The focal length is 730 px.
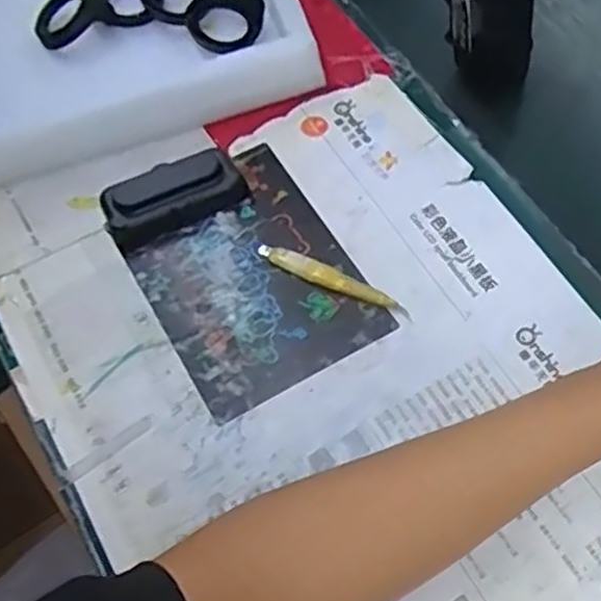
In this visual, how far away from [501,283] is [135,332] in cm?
27.2

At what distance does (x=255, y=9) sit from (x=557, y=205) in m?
0.363

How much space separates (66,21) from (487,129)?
37.7 centimetres

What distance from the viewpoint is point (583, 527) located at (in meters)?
0.432

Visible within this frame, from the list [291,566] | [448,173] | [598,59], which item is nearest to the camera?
[291,566]

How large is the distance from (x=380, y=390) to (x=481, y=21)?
32.2 cm

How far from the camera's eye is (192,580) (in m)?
0.352

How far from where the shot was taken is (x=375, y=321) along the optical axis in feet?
1.769

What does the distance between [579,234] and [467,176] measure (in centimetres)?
28.3

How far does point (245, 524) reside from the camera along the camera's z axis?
366 millimetres

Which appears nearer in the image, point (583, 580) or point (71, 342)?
point (583, 580)

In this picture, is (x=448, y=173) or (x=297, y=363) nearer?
(x=297, y=363)

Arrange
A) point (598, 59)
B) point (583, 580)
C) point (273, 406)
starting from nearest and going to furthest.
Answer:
1. point (583, 580)
2. point (273, 406)
3. point (598, 59)

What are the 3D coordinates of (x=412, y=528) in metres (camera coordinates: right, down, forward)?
(0.057, 0.117, 0.362)

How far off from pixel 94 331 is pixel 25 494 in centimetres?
57.3

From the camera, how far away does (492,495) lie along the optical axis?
0.363m

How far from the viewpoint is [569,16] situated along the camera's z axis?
2.268 feet

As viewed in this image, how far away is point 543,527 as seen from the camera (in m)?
0.437

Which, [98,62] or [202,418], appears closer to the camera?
[202,418]

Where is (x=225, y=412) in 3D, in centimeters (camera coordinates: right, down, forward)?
(-4.9, 7.9, 52.3)

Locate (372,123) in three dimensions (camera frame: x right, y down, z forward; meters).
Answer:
(0.066, -0.152, 0.649)

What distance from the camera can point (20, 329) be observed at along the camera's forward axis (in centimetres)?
58.7

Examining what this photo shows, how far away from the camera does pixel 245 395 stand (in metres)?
0.527
